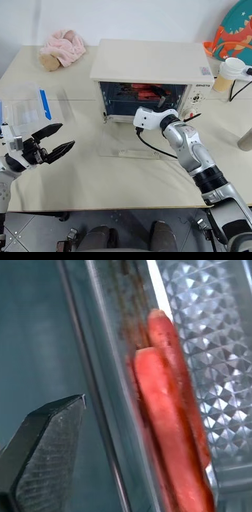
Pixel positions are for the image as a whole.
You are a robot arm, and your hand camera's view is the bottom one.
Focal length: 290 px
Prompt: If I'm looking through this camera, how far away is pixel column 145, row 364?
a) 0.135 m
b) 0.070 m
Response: a

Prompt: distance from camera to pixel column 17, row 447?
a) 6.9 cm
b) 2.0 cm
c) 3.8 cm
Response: a

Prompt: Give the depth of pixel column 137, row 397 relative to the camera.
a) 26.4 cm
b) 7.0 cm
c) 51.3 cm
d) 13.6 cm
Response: d

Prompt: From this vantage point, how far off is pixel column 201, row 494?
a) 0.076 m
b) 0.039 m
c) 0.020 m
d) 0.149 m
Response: d

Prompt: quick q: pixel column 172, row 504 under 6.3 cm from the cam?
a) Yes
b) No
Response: b

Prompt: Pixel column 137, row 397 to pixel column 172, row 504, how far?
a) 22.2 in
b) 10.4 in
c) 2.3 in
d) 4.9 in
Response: c

